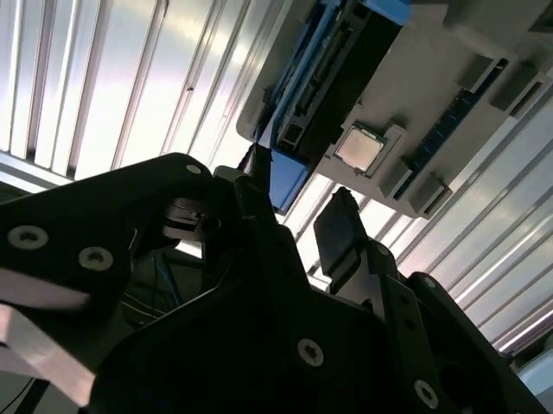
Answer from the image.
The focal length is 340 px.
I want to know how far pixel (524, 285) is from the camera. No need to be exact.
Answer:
407 millimetres
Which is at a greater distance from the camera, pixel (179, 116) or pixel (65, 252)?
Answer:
pixel (179, 116)
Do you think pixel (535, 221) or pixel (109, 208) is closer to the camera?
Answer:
pixel (109, 208)
